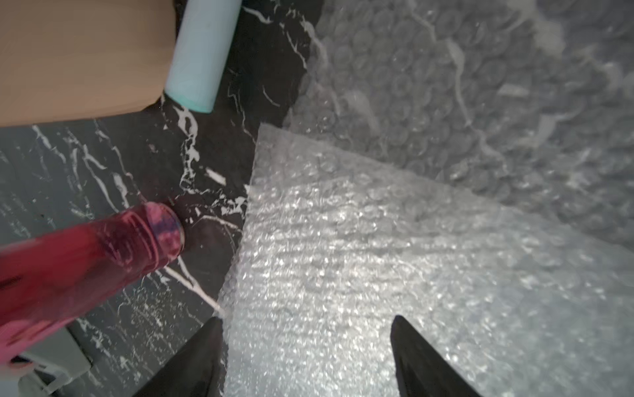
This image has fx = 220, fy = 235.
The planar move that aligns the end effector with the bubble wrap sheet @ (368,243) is 0.04m to the right and 0.00m up.
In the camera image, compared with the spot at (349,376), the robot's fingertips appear higher.
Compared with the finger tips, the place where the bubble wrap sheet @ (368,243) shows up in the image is higher.
